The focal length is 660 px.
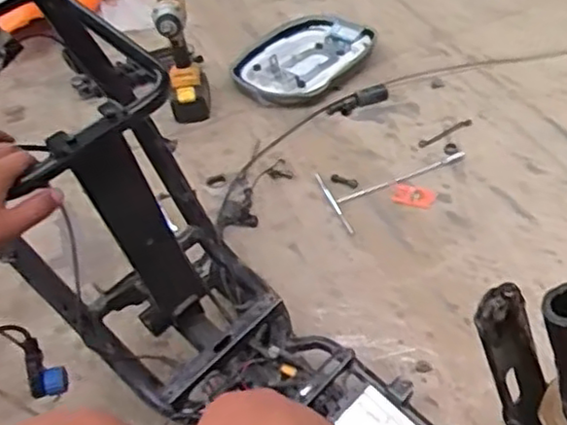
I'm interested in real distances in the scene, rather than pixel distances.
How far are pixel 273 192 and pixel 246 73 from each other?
38.9 cm

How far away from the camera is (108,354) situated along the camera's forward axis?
0.892 metres

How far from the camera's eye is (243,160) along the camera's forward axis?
134.5 centimetres

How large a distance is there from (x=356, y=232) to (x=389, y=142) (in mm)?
260

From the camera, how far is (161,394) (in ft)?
2.766

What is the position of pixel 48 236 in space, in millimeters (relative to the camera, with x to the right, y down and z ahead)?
(-393, 39, 1198)

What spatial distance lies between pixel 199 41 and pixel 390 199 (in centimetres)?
74.4

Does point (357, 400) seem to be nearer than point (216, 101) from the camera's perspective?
Yes

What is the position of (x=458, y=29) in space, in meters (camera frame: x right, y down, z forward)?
(0.443, -0.464, 1.607)

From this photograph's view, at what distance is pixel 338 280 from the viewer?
1.078 metres

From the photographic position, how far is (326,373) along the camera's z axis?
0.836 meters

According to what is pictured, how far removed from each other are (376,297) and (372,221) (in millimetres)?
185

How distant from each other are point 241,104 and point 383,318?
0.667 meters

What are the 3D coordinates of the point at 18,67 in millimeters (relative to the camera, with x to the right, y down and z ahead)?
(-606, -340, 1631)

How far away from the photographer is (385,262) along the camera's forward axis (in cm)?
109.7

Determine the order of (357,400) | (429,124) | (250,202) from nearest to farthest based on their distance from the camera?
(357,400) → (250,202) → (429,124)

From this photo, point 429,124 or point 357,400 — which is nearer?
point 357,400

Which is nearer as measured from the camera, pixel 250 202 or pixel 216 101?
pixel 250 202

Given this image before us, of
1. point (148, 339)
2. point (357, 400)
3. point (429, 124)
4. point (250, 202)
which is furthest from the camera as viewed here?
point (429, 124)

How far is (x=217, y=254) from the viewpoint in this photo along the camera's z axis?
3.115ft

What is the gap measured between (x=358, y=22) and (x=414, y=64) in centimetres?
21.1

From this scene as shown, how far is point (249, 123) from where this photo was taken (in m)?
1.412

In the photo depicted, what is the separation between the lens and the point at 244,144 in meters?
1.370
